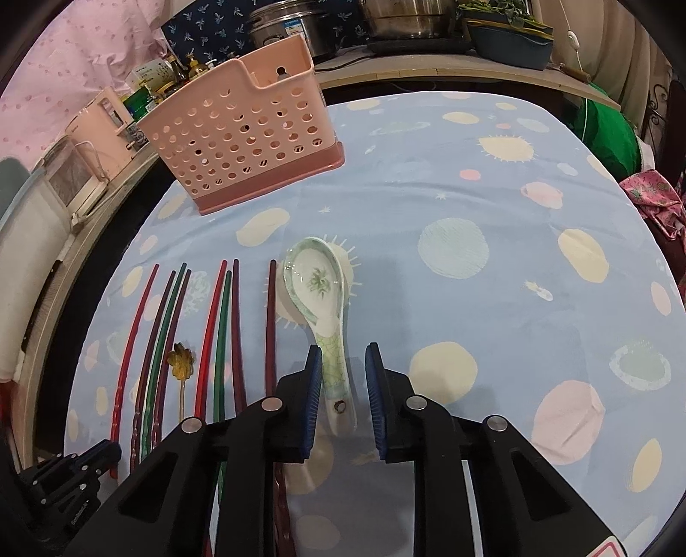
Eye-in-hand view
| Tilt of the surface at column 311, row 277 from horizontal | 11 deg |
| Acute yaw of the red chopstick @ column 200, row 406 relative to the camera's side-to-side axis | 87 deg |
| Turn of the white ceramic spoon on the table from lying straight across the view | 71 deg |
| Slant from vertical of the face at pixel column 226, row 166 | 1 deg |
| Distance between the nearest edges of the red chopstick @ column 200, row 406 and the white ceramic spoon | 6.5 cm |
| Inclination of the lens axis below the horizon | 52 deg |
